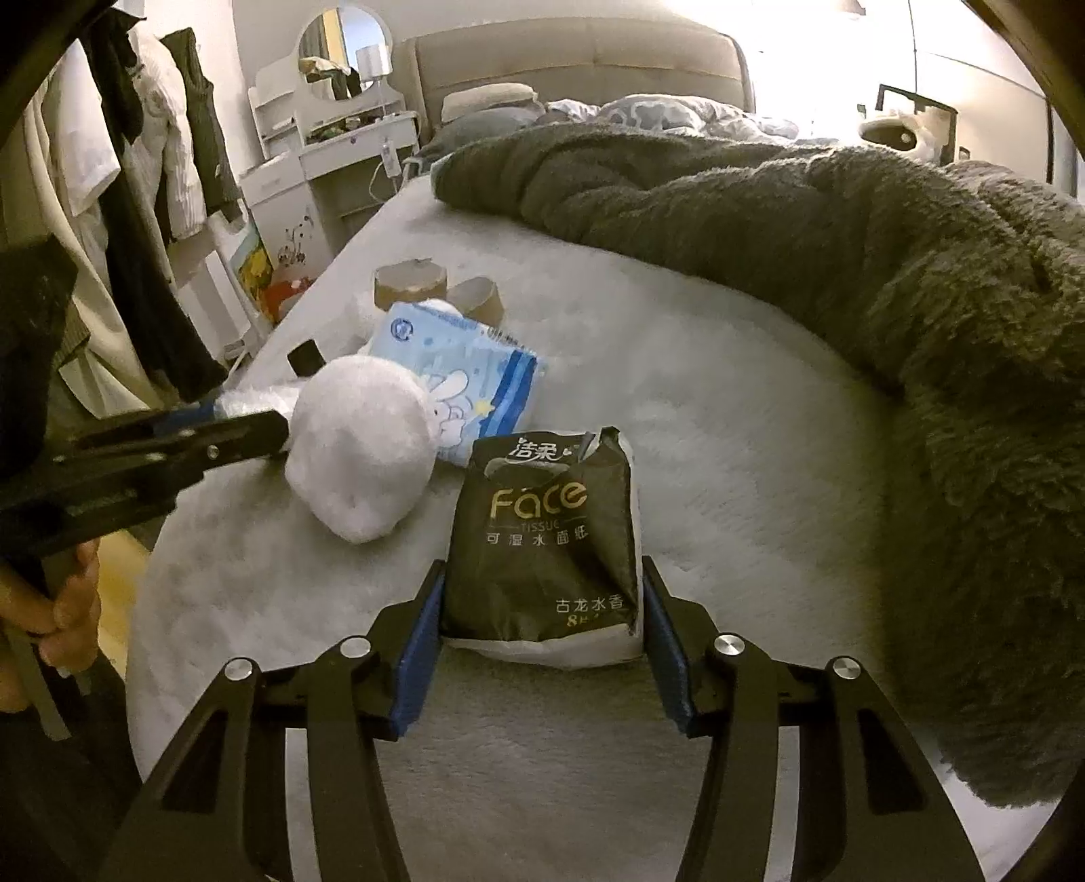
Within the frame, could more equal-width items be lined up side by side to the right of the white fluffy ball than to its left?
Yes
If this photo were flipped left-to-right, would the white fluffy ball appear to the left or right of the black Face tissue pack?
Right
